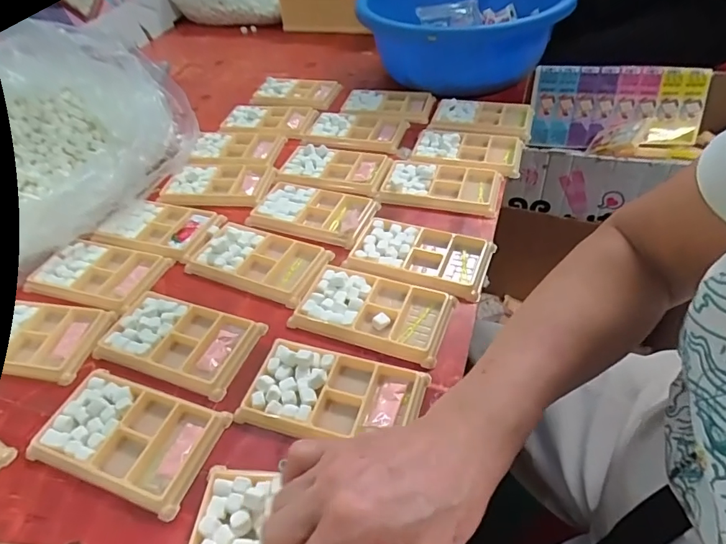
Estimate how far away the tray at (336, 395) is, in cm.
36.2
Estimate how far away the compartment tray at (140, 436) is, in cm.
35.6
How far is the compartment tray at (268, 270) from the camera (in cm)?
48.1
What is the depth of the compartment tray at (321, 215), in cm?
53.3
